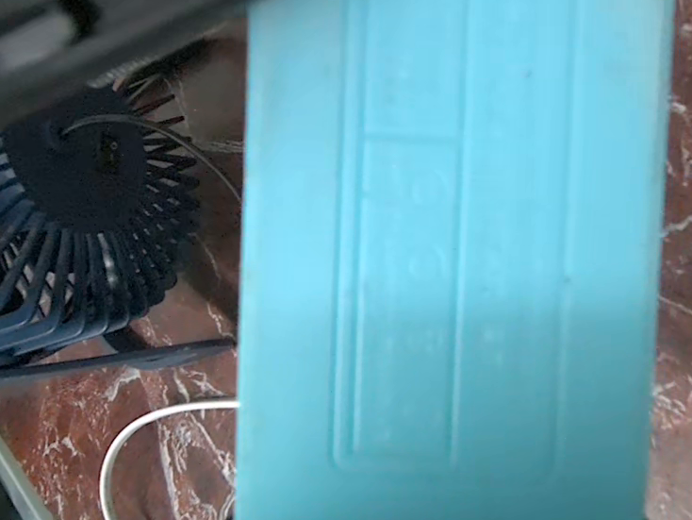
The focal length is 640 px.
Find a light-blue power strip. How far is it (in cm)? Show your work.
Position in the image: (460, 71)
Edge pixels: (248, 184), (662, 198)
Span in the image = √((662 - 248)² + (198 - 184)²) = 414 px
Physical span ≈ 4.9 cm
Distance = focal length × physical span / span in the image = 640 × 4.9 / 414 = 7.6 cm
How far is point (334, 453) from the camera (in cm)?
7.7
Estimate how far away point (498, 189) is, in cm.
7.6
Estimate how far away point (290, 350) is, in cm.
7.7
